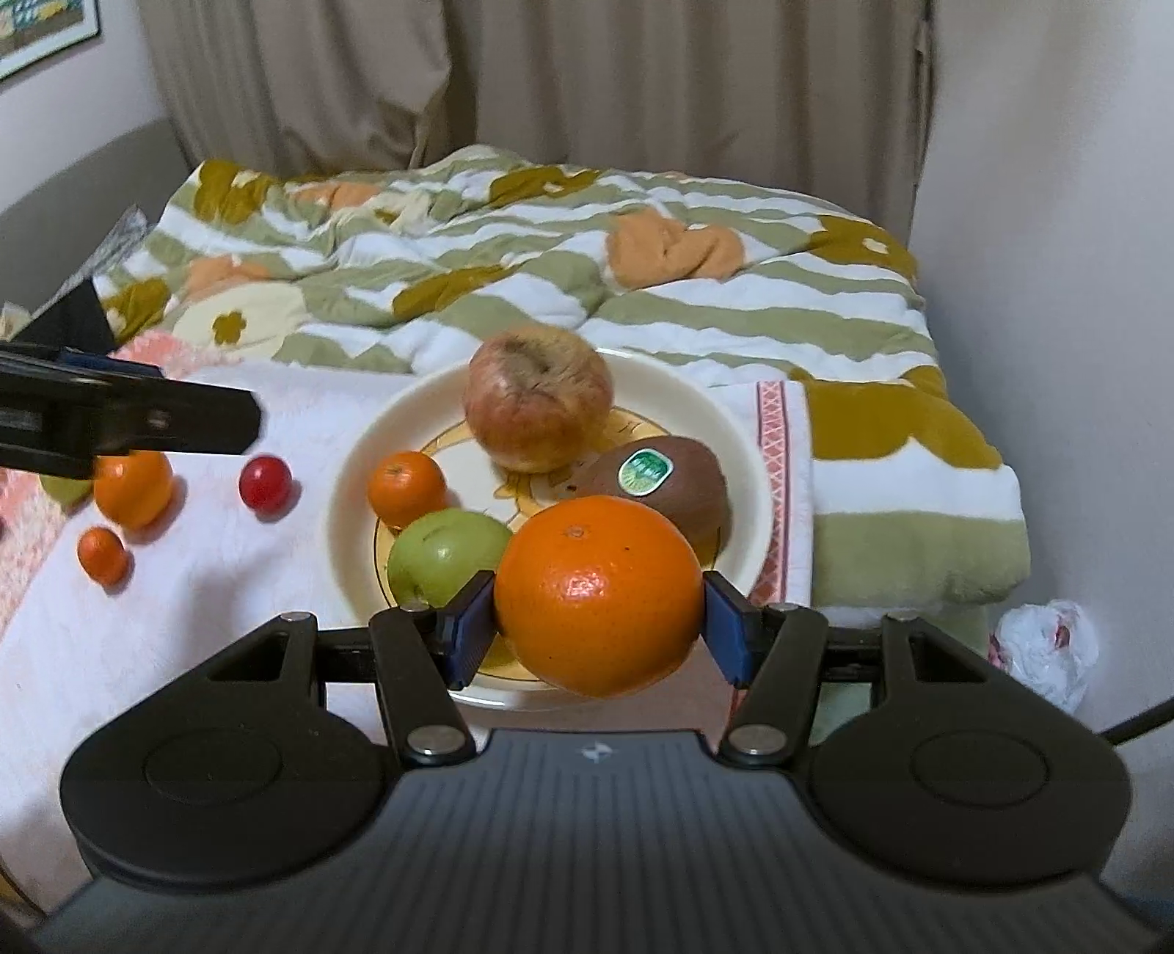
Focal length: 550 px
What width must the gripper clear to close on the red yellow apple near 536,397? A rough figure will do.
Around 67 mm
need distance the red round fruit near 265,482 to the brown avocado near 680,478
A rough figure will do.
Around 215 mm
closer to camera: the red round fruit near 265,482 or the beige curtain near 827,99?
The red round fruit
